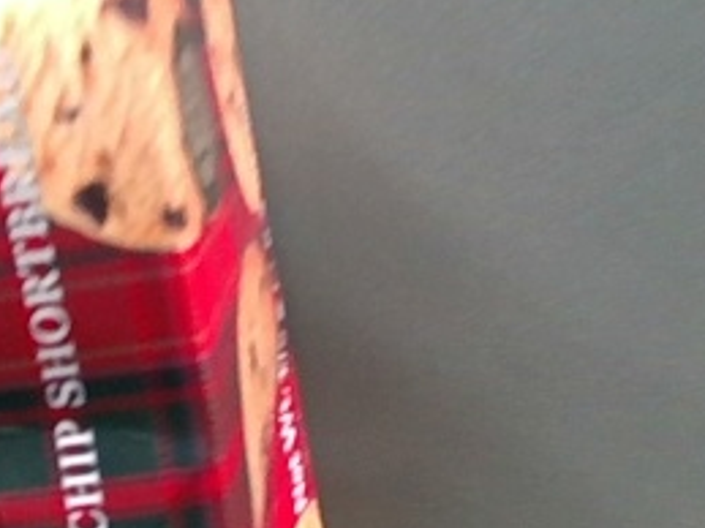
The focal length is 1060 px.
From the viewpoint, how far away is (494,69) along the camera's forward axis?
0.199 meters

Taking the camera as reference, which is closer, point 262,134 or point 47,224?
point 47,224

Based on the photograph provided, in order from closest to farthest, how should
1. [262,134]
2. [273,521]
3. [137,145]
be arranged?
[137,145]
[273,521]
[262,134]

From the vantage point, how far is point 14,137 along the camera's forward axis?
0.384 feet

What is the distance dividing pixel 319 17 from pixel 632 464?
0.351 feet

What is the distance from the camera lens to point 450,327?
0.686ft

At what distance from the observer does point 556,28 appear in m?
0.199

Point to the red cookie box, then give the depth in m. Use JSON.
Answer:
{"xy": [110, 444], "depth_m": 0.127}

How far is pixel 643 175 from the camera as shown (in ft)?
0.674

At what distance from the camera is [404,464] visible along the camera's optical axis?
0.214 meters

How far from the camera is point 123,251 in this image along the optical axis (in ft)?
0.399

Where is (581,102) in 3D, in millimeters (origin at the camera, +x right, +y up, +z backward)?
(41, 30, -202)

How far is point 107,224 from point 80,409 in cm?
2.3

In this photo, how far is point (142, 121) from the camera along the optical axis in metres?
0.119

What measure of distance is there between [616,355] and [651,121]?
4.5cm

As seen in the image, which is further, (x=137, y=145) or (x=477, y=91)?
(x=477, y=91)

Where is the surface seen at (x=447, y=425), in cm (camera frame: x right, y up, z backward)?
(1.8, -3.2, -21.3)

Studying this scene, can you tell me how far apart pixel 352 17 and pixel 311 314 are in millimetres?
56
